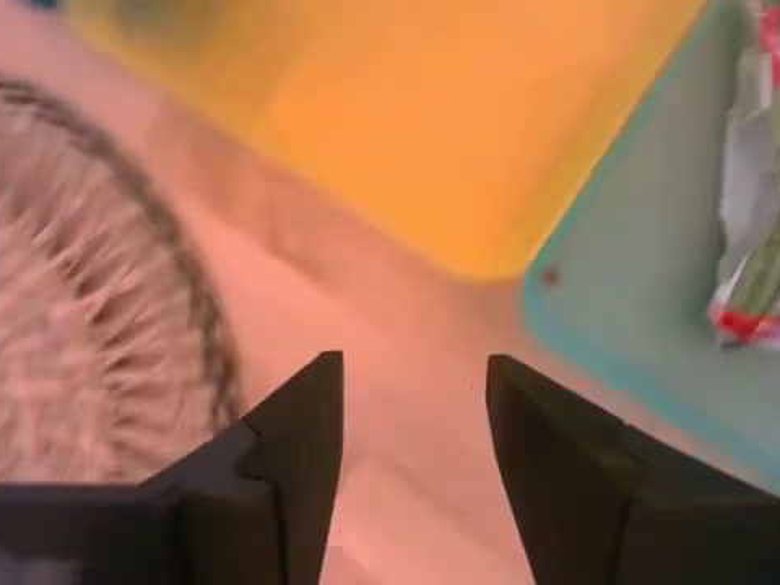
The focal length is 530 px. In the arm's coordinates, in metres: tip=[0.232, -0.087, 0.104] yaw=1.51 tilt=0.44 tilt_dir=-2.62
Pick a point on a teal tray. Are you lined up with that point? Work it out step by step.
Teal tray: pixel (629, 309)
Going straight down, the gripper lands at: (460, 334)
Offset right in the image ≈ 0.065 m
Offset up in the image ≈ 0.012 m
Image right, in the arm's axes = (cos(yaw), sin(yaw)) = (cos(1.51), sin(1.51)) = (0.061, 0.998)
Image up, in the arm's axes = (-sin(yaw), cos(yaw)) = (-0.998, 0.061)
Move = offset right × image right + offset up × image up = 0.065 × (0.061, 0.998) + 0.012 × (-0.998, 0.061) = (-0.008, 0.066) m
New position = tip + move = (0.232, -0.087) + (-0.008, 0.066) = (0.224, -0.021) m
Length of the move = √((-0.008)² + 0.066²) = 0.066 m
Lined up (within 0.02 m)? 0.066 ≥ 0.02, so no
